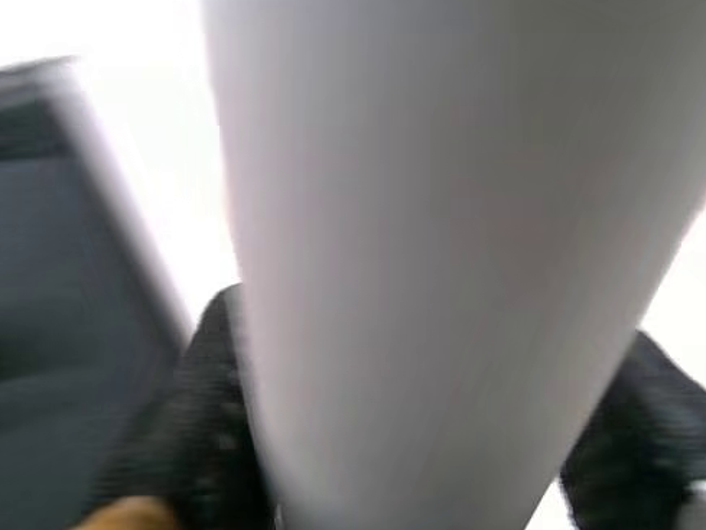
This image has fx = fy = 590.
(1) How far away does pixel (513, 446) sit from the point where this was shot?
A: 2.2 inches
B: 4.4 inches
Solution: A
(2) Report the depth value at pixel (283, 468).
A: 3.7 inches
B: 9.7 inches
C: 6.0 inches
D: 2.3 inches
Solution: D
(3) How long would a straight line from pixel (188, 420) to pixel (513, 446) be?
A: 0.6 inches
B: 1.3 inches
Solution: B
(4) How far does pixel (605, 215) lie from the point of view of this shot?
A: 2.8 inches
B: 0.9 inches
C: 2.0 inches
D: 1.4 inches
Solution: C
(5) Please tell me the depth of pixel (474, 19) as seen from the camera.
A: 0.8 inches
B: 1.7 inches
Solution: B
